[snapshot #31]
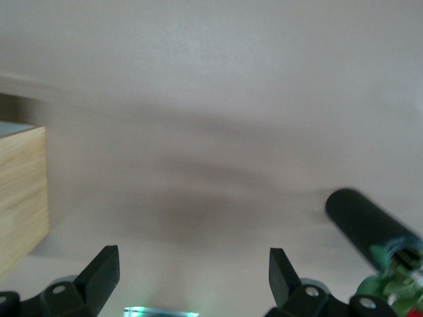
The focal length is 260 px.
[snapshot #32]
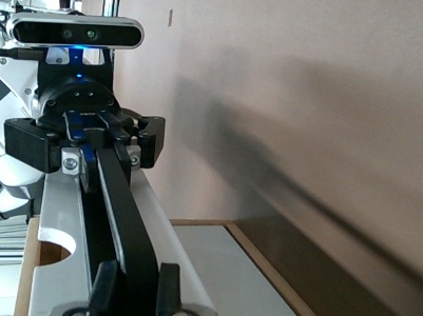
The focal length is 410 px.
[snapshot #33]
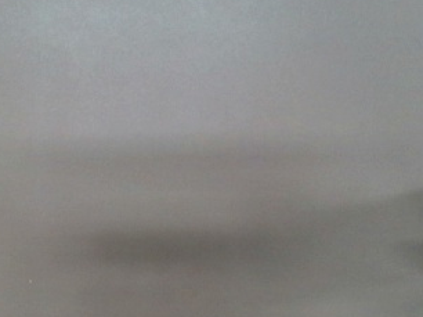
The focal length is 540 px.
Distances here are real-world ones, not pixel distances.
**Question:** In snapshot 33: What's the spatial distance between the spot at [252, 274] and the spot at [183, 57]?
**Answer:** About 23.9 cm

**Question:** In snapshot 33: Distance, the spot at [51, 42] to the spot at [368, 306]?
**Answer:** About 43.3 cm

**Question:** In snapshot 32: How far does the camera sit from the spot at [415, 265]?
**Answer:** About 23.0 cm

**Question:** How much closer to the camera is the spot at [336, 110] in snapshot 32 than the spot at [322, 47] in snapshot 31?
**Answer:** 20.8 cm

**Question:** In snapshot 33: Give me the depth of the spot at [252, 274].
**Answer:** About 57.8 cm

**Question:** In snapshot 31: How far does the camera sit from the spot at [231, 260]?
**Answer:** About 64.2 cm

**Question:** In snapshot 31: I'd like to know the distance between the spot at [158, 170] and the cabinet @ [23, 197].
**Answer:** About 26.1 cm

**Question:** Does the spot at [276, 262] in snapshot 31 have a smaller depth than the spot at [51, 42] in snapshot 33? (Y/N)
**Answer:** Y

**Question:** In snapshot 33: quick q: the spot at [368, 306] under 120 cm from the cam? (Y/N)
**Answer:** Y

